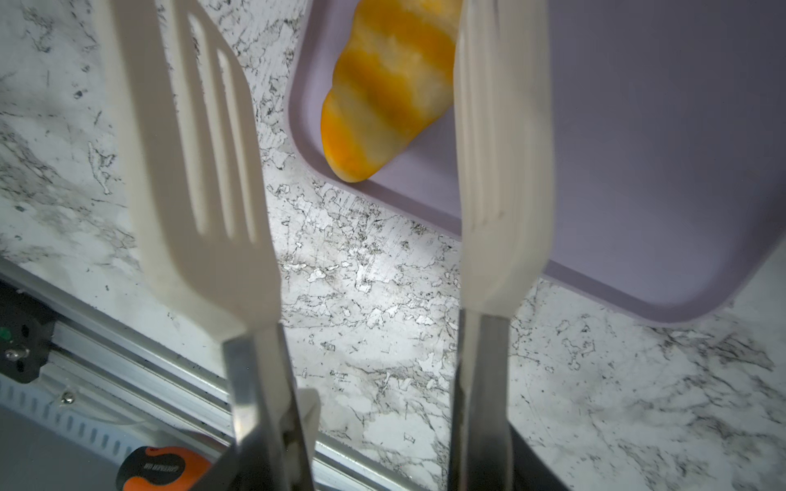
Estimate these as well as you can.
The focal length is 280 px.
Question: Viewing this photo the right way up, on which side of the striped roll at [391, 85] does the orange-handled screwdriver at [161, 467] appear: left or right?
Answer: left

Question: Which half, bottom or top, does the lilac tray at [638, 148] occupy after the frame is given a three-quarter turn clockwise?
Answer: top

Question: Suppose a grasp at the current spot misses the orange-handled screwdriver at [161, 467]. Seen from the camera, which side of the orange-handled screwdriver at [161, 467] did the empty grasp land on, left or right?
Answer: right

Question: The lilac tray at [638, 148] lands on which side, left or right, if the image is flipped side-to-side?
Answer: left

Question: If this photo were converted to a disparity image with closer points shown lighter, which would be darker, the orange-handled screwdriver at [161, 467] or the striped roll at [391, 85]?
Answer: the orange-handled screwdriver

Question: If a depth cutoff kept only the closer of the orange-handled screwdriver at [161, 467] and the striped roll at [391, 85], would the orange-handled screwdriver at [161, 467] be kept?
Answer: no

